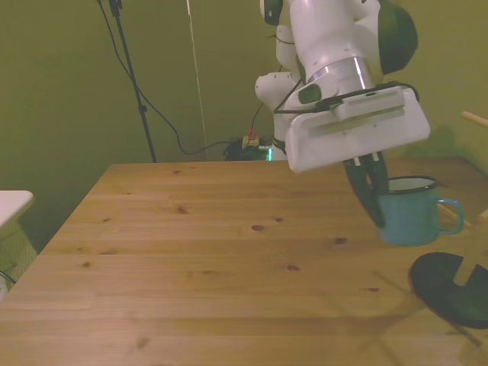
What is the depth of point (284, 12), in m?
0.771
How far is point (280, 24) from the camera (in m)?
0.813
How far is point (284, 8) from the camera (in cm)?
76.0
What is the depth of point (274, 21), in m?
0.795
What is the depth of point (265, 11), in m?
0.776
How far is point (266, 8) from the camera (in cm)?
76.9
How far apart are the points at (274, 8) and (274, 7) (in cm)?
0.2
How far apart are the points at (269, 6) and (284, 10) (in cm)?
4.0
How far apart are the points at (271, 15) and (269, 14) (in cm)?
0.7
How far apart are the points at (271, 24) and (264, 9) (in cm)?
4.7
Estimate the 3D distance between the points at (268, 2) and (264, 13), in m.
0.029
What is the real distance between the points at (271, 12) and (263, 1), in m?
0.035
